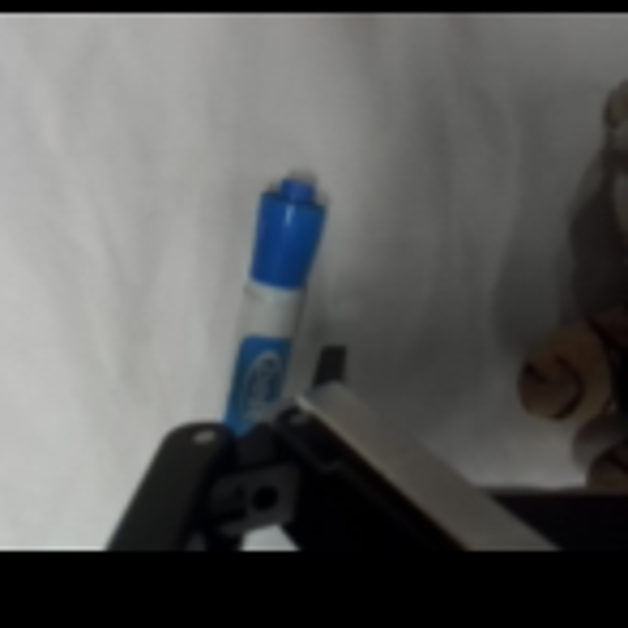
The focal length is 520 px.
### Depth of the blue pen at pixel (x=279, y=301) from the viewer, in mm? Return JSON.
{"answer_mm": 150}

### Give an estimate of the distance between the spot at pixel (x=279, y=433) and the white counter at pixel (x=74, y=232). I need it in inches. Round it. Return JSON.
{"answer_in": 4}

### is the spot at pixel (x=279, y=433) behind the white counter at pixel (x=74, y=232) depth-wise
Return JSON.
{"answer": false}

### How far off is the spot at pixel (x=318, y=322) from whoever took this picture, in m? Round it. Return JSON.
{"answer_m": 0.16}

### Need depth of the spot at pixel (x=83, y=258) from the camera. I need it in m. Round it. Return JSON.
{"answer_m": 0.16}

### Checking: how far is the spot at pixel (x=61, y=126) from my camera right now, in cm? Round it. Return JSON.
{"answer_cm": 15}

